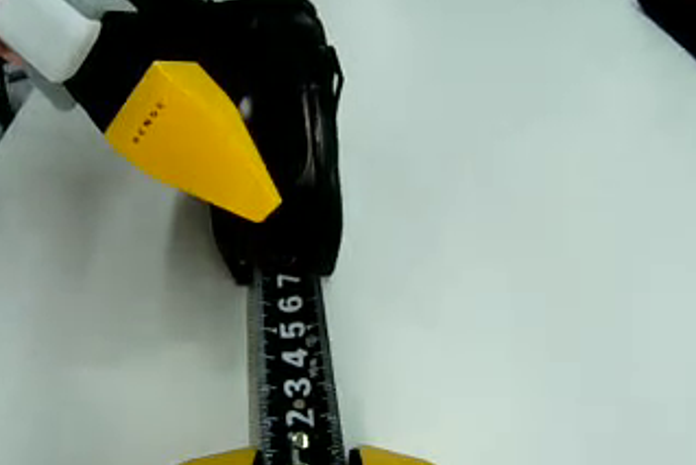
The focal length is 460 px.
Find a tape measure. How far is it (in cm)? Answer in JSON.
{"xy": [297, 437], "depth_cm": 11.2}
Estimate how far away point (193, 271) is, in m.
0.181
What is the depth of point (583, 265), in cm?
16.6
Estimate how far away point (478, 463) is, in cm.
12.3
